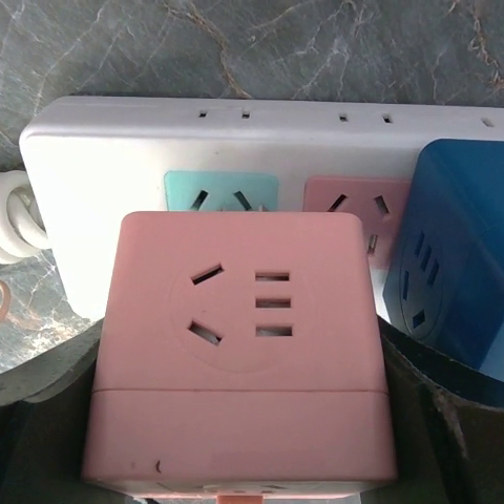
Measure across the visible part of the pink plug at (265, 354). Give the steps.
True span: about 5.6 cm
Edge pixels: (99, 354), (381, 354)
Span in pixels = 381 - 99 = 282 px
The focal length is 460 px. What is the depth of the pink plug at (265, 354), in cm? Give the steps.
Distance from the camera = focal length * true span / span in pixels = 460 * 5.6 / 282 = 9.1 cm
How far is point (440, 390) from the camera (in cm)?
7.2
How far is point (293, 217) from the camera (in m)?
0.110
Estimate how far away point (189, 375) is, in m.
0.088
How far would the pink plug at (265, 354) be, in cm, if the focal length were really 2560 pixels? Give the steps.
Distance from the camera = focal length * true span / span in pixels = 2560 * 5.6 / 282 = 50.8 cm
